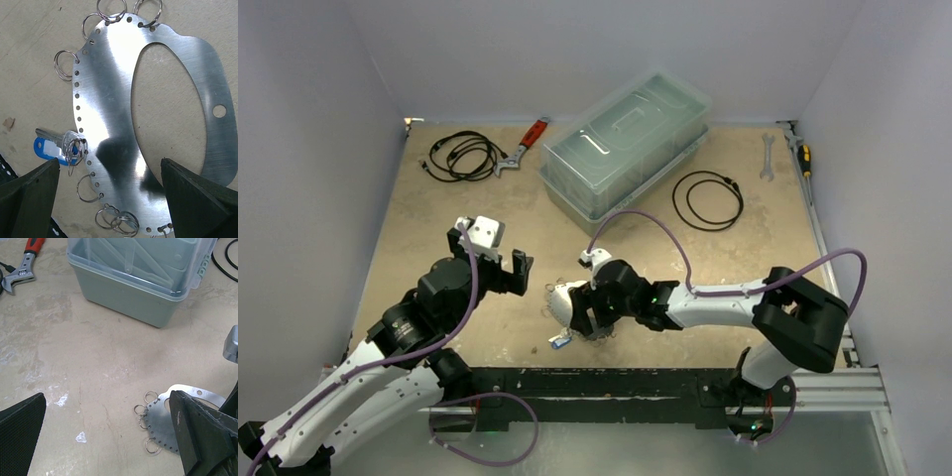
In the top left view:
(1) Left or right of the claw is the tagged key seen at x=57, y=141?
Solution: Left
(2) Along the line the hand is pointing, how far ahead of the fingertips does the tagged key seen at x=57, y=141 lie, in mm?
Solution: ~40 mm
